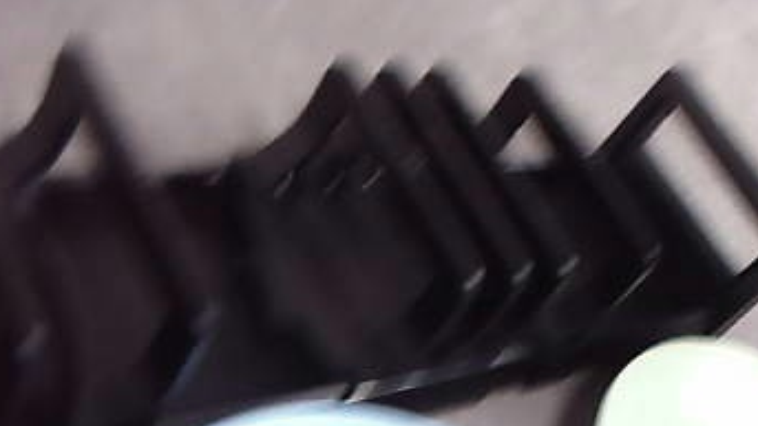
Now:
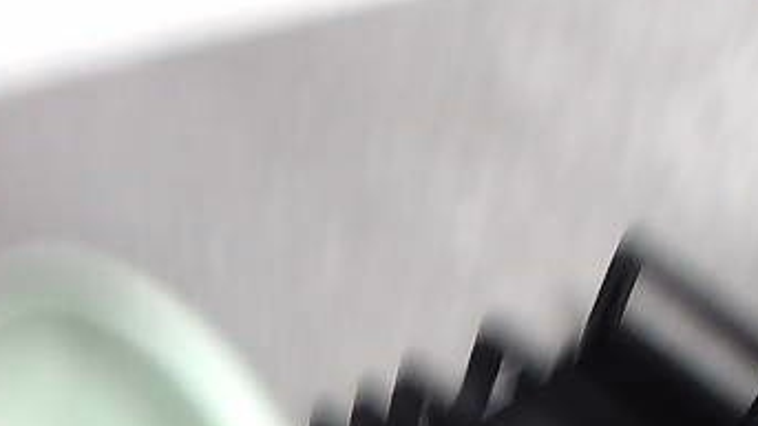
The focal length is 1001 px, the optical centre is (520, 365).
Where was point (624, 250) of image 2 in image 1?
[668, 80]
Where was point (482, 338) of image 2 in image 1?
[520, 80]
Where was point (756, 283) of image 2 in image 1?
out of view
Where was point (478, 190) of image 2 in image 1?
out of view
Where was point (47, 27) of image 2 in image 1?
out of view
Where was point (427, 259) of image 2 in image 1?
[456, 30]
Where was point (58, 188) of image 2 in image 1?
out of view
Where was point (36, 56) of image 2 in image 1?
out of view
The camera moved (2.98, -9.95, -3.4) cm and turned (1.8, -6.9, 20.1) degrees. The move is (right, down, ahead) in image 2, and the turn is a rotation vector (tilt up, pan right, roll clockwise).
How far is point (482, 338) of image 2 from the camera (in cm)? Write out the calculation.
Match in image 1: (520, 80)
Lens distortion: small
Without the rotation = (520, 80) rotated by (-1.8, 6.9, -20.1) degrees = (546, 109)
Disparity in y = 109 − 338 = -229 px
Pixels from centre = 109 − 365 = -256 px
Depth = (focal length × move down − pixels from centre × move ahead) ÷ disparity = (1001 × (-9.95) − (-256) × (-3.4)) ÷ (-229) = (-9959.95 − 870.4) ÷ (-229) = -10830.35 ÷ (-229) = 47.3 cm
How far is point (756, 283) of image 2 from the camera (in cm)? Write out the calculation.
Match in image 1: out of view, so can't triangulate
Depth ≈ 67.6 cm
